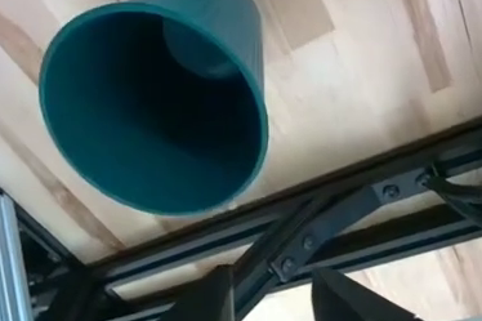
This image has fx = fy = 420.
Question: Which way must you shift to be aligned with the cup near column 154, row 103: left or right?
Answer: left

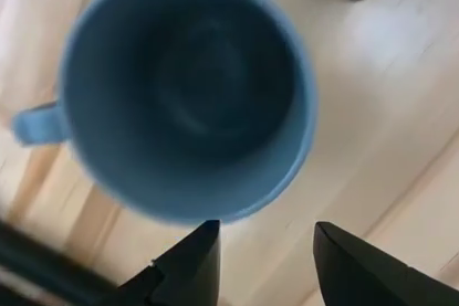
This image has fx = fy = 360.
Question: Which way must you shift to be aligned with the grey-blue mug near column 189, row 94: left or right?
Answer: left

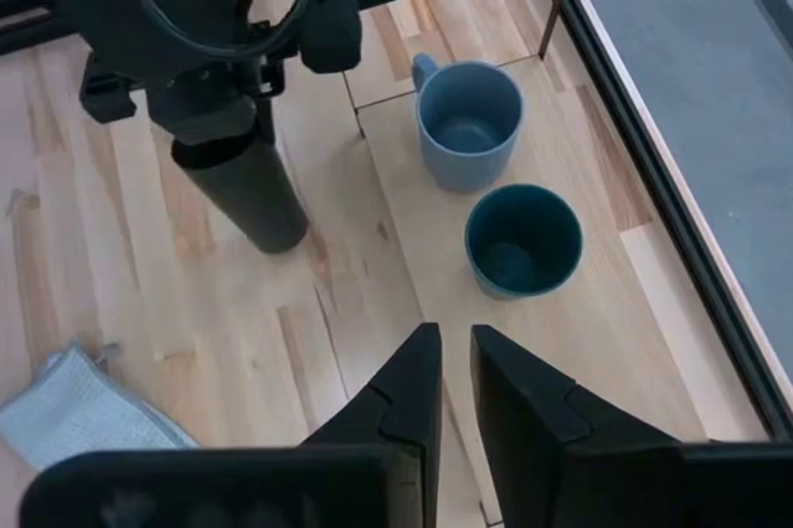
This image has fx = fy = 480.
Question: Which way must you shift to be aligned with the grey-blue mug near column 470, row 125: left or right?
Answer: right

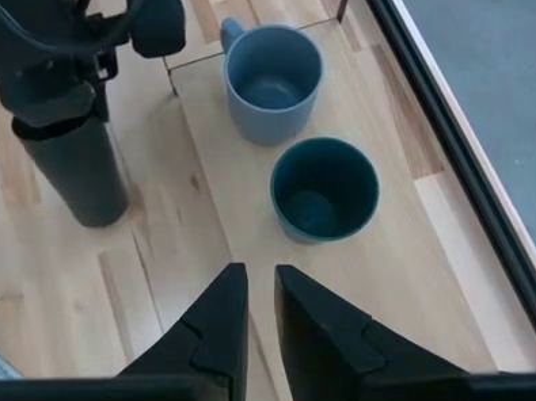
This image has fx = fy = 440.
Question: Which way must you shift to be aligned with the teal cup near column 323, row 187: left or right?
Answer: right

